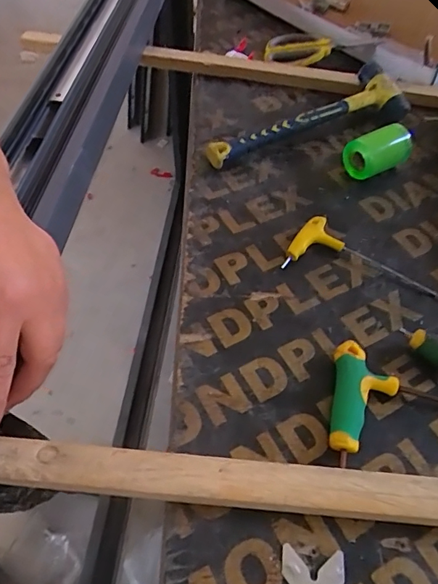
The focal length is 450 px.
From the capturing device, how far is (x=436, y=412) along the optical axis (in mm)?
342

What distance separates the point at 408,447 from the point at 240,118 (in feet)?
1.478

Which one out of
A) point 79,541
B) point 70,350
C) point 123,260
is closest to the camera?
point 79,541

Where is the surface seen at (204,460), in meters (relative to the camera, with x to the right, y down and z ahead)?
(-0.010, 0.111, 0.297)

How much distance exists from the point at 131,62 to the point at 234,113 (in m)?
0.153

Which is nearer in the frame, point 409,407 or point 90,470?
point 90,470

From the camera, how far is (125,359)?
1.279 m

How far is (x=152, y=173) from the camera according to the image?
175.4cm

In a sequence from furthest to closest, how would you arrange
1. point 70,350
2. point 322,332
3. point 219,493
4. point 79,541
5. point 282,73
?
point 70,350, point 79,541, point 282,73, point 322,332, point 219,493

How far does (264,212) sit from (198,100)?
9.90 inches

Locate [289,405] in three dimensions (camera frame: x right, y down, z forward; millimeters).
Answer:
(53, 86, 343)

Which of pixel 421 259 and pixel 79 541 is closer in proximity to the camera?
pixel 421 259

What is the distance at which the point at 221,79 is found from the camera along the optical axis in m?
0.637

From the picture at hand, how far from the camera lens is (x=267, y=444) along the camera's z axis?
1.060ft

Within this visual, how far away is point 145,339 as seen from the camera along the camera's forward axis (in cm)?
103.7

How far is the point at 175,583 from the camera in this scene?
10.61 inches

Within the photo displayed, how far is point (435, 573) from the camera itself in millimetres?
280

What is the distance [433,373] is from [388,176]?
9.62 inches

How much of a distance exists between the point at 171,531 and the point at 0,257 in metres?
0.203

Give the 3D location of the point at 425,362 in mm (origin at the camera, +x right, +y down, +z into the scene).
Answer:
(165, 56, 361)

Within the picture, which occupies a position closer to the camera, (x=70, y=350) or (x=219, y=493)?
(x=219, y=493)

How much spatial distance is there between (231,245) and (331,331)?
0.125m

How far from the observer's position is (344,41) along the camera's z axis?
0.688m
